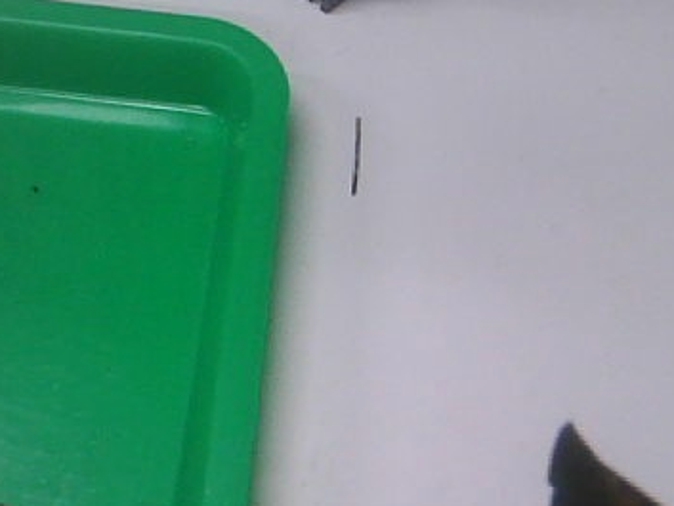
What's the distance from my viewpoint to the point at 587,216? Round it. 38 cm.
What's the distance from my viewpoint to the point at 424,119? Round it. 40 cm.
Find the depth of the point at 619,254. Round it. 37 cm.
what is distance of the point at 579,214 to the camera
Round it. 38 cm.
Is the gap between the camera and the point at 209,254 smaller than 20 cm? No.
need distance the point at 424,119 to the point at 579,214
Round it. 7 cm.
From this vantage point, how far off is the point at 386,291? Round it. 35 cm.
